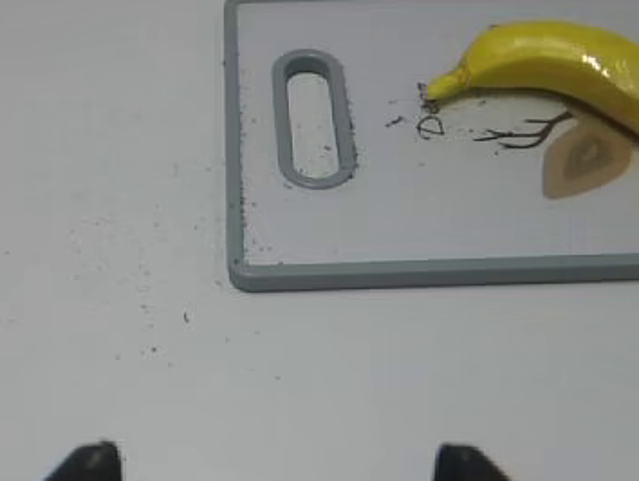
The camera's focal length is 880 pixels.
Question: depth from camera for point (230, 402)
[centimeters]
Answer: 37.4

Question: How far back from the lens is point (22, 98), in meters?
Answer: 0.504

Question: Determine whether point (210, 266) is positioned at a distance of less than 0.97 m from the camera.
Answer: Yes

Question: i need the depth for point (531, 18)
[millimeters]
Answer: 543

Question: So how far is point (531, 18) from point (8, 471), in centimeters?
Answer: 38.8

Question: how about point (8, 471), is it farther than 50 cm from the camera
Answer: No

